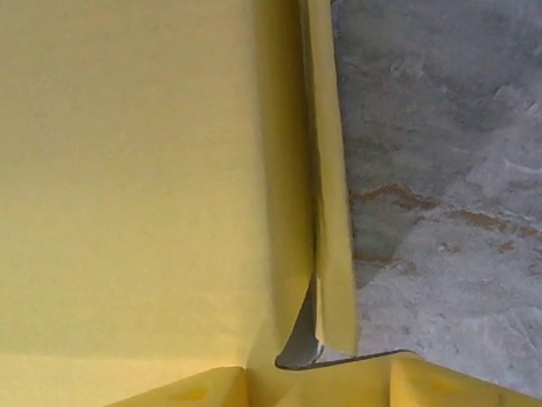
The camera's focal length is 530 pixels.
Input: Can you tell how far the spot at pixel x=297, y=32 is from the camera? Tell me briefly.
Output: Seen from the camera, the spot at pixel x=297, y=32 lies at a depth of 12 centimetres.
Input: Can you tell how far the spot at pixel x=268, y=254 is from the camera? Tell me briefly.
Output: Seen from the camera, the spot at pixel x=268, y=254 lies at a depth of 12 centimetres.
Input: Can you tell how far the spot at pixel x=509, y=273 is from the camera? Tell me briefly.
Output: Seen from the camera, the spot at pixel x=509, y=273 lies at a depth of 11 centimetres.
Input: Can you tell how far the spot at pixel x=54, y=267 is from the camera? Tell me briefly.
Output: Seen from the camera, the spot at pixel x=54, y=267 lies at a depth of 14 centimetres.
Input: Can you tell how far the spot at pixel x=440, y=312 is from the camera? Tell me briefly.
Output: Seen from the camera, the spot at pixel x=440, y=312 lies at a depth of 12 centimetres.
